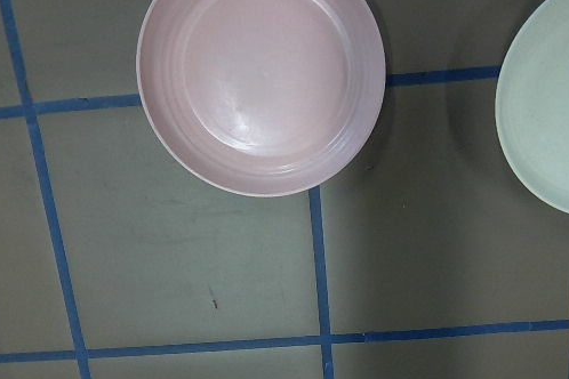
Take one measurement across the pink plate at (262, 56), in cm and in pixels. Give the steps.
Physical size ≈ 20.4 cm
Opposite edges: (137, 69), (384, 69)
Apparent size = 384 - 137 = 247 px
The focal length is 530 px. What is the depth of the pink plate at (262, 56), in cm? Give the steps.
Depth = focal length · physical size / apparent size = 530 · 20.4 / 247 = 43.8 cm
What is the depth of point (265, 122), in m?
0.47
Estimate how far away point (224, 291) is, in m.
0.52
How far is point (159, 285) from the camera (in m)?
0.52
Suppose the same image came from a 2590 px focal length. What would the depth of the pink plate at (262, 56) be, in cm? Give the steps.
Depth = focal length · physical size / apparent size = 2590 · 20.4 / 247 = 213.9 cm
